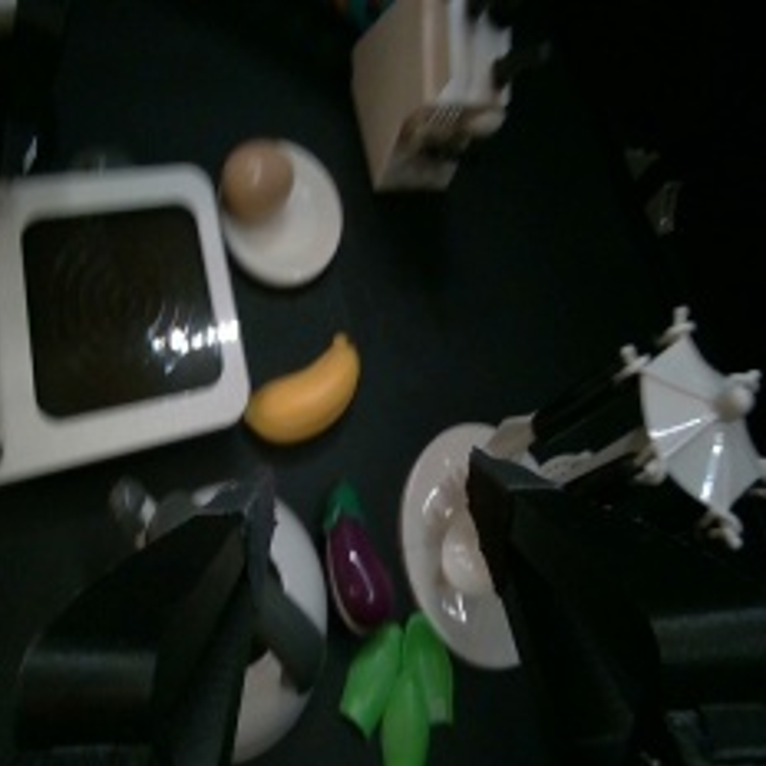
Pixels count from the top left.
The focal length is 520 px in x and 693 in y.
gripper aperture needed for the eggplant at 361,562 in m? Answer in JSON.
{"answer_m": 0.033}
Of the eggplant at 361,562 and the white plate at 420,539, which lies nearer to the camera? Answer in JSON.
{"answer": "eggplant"}
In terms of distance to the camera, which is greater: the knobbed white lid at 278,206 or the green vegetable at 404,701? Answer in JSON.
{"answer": "knobbed white lid"}
